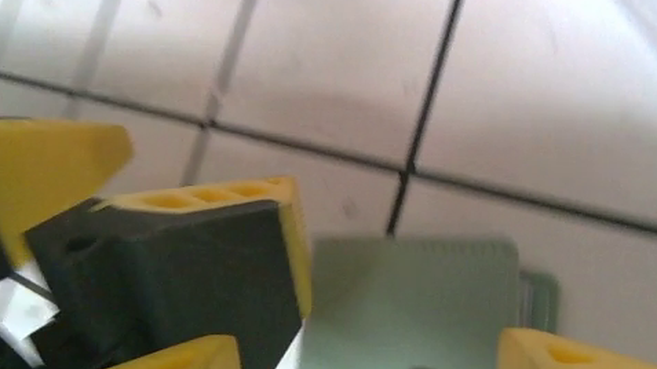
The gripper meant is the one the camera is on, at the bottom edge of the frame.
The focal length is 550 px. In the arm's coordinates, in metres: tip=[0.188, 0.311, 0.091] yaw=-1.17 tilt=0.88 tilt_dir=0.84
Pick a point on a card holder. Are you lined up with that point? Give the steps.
Card holder: pixel (395, 309)
Going straight down, the gripper lands at: (491, 348)
Gap right in the picture ≈ -0.029 m
Gap up in the picture ≈ 0.012 m
Picture right, in the arm's axes = (cos(yaw), sin(yaw)) = (cos(-1.17), sin(-1.17)) = (0.390, -0.921)
Picture up, in the arm's axes = (-sin(yaw), cos(yaw)) = (0.921, 0.390)
Move = gap right * picture right + gap up * picture up = -0.029 * (0.390, -0.921) + 0.012 * (0.921, 0.390) = (0.000, 0.031) m
Goal = tip + move = (0.188, 0.311) + (0.000, 0.031) = (0.188, 0.342) m
Distance to move = sqrt(0.000^2 + 0.031^2) = 0.031 m
Lined up (within 0.02 m)? 0.031 >= 0.02, so no
